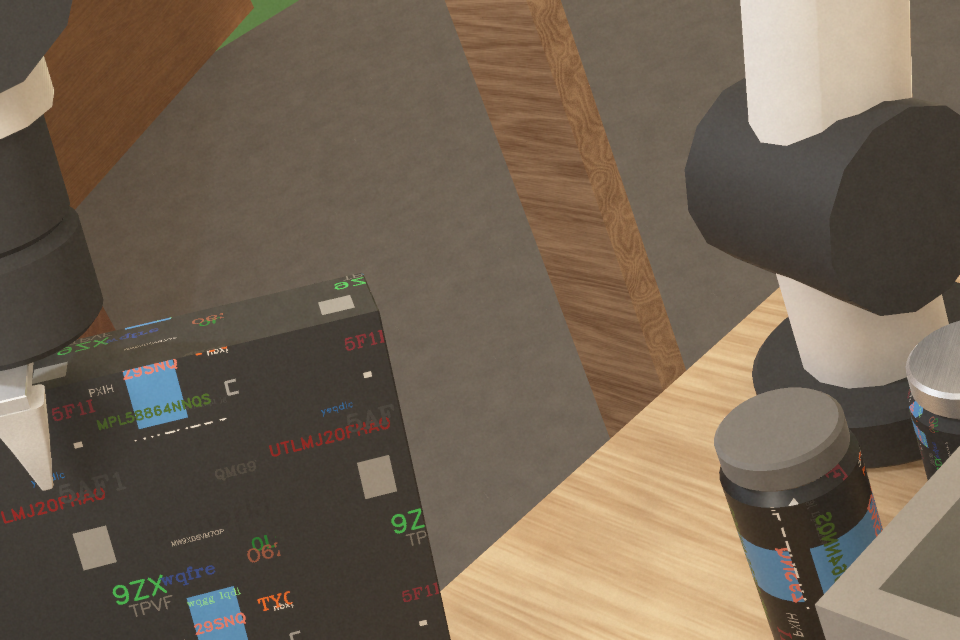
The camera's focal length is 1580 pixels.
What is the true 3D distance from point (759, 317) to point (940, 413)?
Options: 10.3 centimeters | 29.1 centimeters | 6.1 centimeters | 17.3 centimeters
29.1 centimeters
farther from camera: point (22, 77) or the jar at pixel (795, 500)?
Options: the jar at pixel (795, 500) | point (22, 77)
the jar at pixel (795, 500)
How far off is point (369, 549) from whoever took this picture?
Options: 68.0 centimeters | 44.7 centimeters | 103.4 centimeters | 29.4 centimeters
68.0 centimeters
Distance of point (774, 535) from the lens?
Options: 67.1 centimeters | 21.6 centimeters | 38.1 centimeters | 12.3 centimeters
67.1 centimeters
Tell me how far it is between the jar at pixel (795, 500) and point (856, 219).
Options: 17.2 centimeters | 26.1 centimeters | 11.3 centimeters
17.2 centimeters
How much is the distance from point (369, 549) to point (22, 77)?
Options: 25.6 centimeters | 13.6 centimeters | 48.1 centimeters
25.6 centimeters
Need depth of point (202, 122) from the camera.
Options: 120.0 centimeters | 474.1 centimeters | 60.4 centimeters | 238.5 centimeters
474.1 centimeters
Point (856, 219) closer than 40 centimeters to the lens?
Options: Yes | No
No
